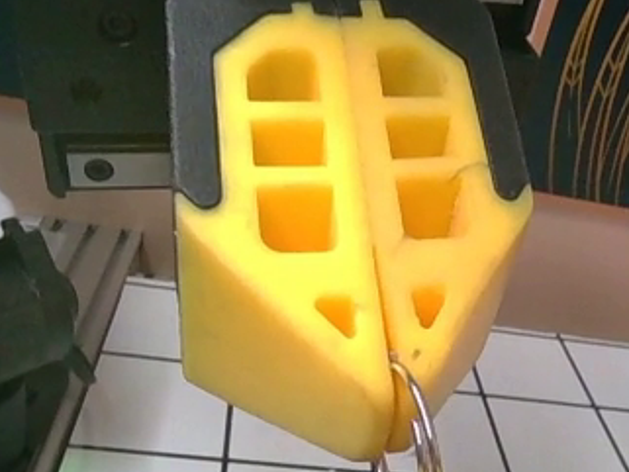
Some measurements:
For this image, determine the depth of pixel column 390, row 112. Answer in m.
Approx. 0.114 meters
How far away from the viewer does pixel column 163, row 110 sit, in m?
Approx. 0.155 meters
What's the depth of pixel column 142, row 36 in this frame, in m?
Approx. 0.143 meters
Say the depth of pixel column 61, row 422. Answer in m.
Approx. 0.509 meters
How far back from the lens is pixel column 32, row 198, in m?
Approx. 0.736 meters
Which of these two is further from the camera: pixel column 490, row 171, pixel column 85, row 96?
Pixel column 85, row 96
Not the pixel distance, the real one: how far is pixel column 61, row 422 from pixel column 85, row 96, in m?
Approx. 0.405 meters
